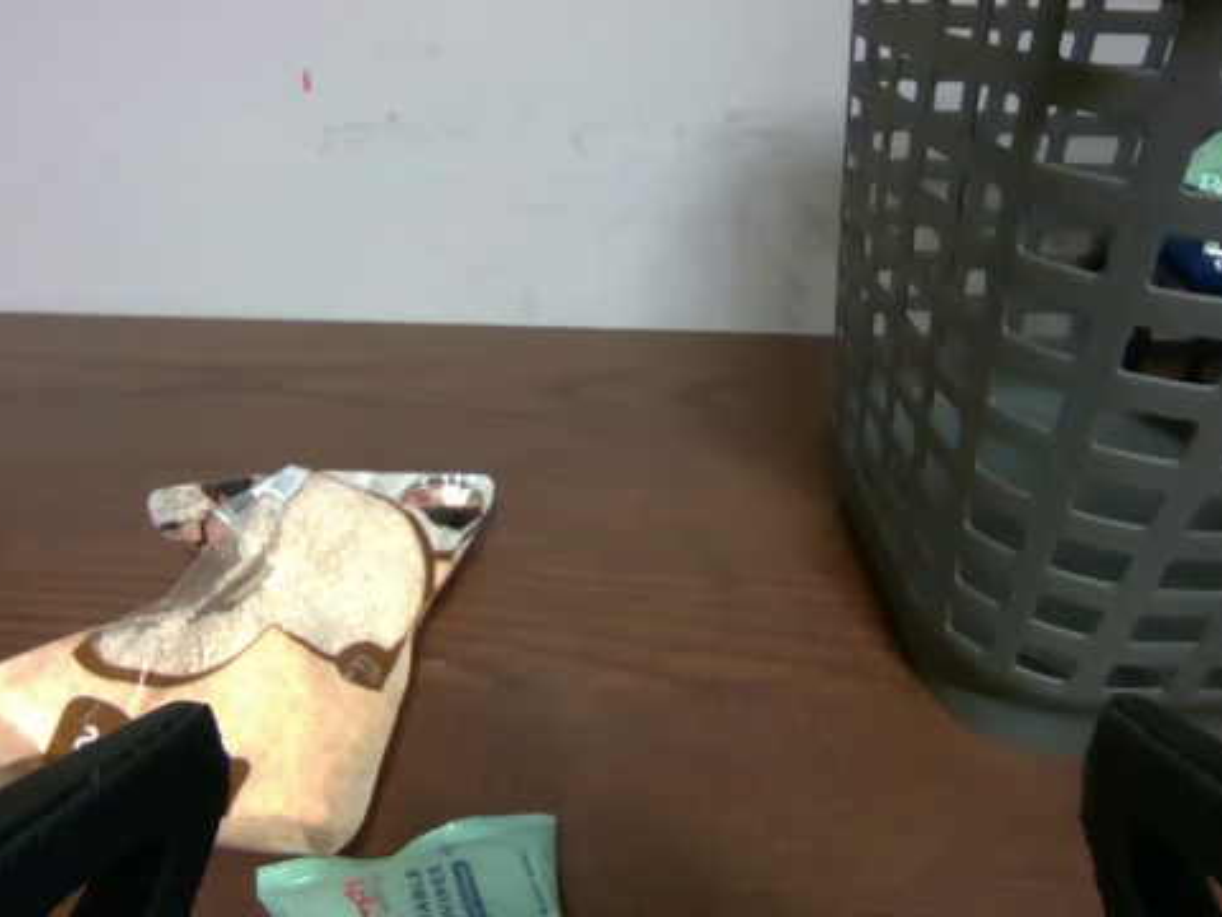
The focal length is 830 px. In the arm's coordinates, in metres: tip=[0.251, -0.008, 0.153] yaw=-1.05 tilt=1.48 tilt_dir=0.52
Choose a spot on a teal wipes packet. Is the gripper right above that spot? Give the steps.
Teal wipes packet: at (474, 869)
Spot straight below the gripper: below the image
Gap right in the image ≈ -0.033 m
Gap up in the image ≈ 0.071 m
Image right, in the arm's axes = (cos(yaw), sin(yaw)) = (cos(-1.05), sin(-1.05)) = (0.498, -0.867)
Image up, in the arm's axes = (-sin(yaw), cos(yaw)) = (0.867, 0.498)
Move = gap right × image right + gap up × image up = -0.033 × (0.498, -0.867) + 0.071 × (0.867, 0.498) = (0.045, 0.064) m
Target = tip + move = (0.251, -0.008) + (0.045, 0.064) = (0.296, 0.056) m
Length of the move = √(0.045² + 0.064²) = 0.078 m
Lined up (within 0.02 m)? 0.078 ≥ 0.02, so no
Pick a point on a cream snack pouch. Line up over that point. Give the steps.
Cream snack pouch: at (271, 638)
Spot straight below the gripper: below the image
Gap right in the image ≈ -0.124 m
Gap up in the image ≈ 0.167 m
Image right, in the arm's axes = (cos(yaw), sin(yaw)) = (cos(-1.05), sin(-1.05)) = (0.498, -0.867)
Image up, in the arm's axes = (-sin(yaw), cos(yaw)) = (0.867, 0.498)
Move = gap right × image right + gap up × image up = -0.124 × (0.498, -0.867) + 0.167 × (0.867, 0.498) = (0.083, 0.191) m
Target = tip + move = (0.251, -0.008) + (0.083, 0.191) = (0.334, 0.183) m
Length of the move = √(0.083² + 0.191²) = 0.208 m
Lined up to begin with (within 0.02 m)? 0.208 ≥ 0.02, so no
